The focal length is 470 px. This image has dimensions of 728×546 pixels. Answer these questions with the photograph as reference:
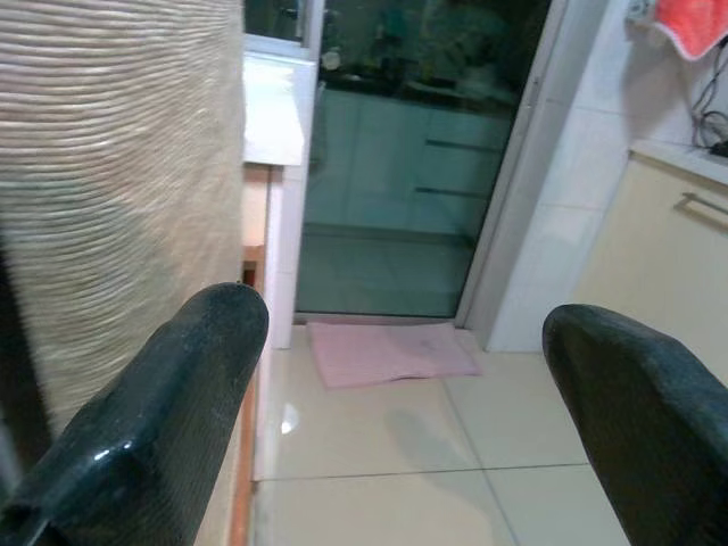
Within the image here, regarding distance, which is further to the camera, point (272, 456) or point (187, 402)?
point (272, 456)

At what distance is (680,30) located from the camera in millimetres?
988

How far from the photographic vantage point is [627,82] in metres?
1.10

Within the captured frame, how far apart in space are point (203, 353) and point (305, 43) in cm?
114.9

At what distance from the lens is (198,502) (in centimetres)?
7.1

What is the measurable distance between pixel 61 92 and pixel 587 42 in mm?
1243

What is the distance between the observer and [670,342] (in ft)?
0.24

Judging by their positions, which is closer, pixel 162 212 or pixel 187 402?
pixel 187 402

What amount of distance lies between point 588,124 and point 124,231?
1253 mm

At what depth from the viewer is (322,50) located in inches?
48.28

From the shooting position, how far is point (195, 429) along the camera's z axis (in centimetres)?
6.7

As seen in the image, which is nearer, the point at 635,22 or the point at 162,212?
the point at 162,212

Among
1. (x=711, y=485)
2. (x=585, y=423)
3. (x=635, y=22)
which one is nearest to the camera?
(x=711, y=485)

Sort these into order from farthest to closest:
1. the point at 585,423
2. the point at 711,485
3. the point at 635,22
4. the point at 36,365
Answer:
1. the point at 635,22
2. the point at 36,365
3. the point at 585,423
4. the point at 711,485

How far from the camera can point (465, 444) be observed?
46.23 inches

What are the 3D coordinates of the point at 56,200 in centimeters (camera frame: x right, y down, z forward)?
(-6.9, -1.7, 10.2)

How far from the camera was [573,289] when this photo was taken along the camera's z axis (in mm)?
1409

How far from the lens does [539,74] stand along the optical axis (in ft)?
3.93

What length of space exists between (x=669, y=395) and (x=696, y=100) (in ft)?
4.55

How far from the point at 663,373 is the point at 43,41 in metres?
0.12

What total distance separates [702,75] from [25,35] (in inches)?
55.14

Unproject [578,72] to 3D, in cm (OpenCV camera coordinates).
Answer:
(51.1, -48.9, 109.7)

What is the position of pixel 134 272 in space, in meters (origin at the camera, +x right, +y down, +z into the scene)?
(-0.065, -0.001, 0.129)
